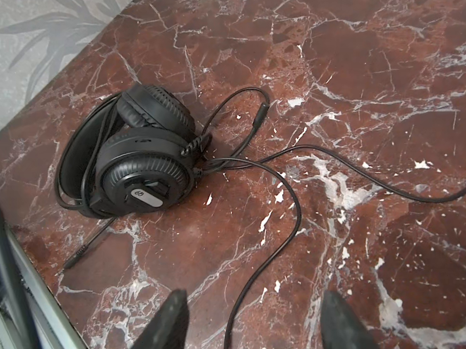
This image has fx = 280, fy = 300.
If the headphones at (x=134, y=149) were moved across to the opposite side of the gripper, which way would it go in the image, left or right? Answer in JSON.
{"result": "right"}

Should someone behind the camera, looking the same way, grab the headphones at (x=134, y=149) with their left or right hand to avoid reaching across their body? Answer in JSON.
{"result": "left"}

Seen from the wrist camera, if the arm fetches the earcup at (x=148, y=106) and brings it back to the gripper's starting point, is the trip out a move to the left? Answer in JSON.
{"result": "yes"}

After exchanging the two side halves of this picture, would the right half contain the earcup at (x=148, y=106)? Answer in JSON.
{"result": "yes"}

